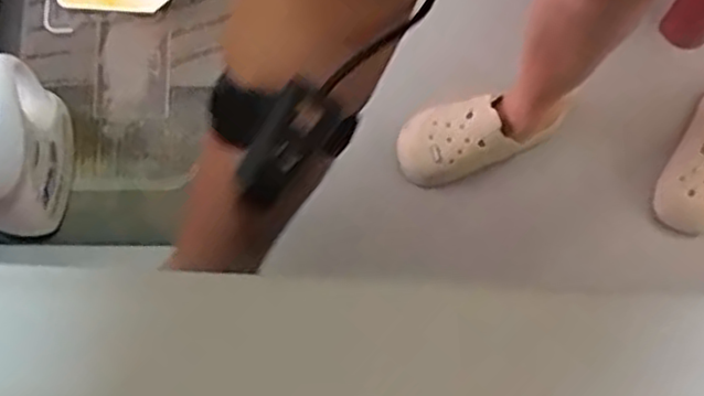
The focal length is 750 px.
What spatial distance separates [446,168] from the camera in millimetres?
1126

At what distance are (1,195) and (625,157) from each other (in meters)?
1.030

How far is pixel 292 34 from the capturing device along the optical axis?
1.268 ft

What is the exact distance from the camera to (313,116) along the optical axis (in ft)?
1.288

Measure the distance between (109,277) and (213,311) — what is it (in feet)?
0.143

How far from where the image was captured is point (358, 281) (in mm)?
305

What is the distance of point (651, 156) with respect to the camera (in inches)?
53.57

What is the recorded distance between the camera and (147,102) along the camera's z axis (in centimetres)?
117.3

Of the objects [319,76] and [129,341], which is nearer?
[129,341]

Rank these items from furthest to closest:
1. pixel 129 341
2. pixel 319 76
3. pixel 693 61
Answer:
pixel 693 61 → pixel 319 76 → pixel 129 341

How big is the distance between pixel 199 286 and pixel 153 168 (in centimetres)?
86.4

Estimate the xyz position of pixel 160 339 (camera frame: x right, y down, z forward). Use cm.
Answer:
(-7.8, 5.7, 29.5)

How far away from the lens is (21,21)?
1.197 meters

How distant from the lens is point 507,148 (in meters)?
1.162

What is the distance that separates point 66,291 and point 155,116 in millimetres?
913

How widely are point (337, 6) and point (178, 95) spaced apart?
81.7 centimetres

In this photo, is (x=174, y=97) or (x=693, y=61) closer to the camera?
(x=174, y=97)

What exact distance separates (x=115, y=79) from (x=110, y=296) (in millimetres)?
949

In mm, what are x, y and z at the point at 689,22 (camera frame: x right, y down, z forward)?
(513, -266, 1205)

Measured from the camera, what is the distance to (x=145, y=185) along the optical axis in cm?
111.4

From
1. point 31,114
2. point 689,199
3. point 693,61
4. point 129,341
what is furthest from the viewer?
point 693,61

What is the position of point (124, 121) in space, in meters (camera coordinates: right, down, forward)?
(-0.357, -0.117, 1.156)

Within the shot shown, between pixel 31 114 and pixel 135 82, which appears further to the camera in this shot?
pixel 135 82
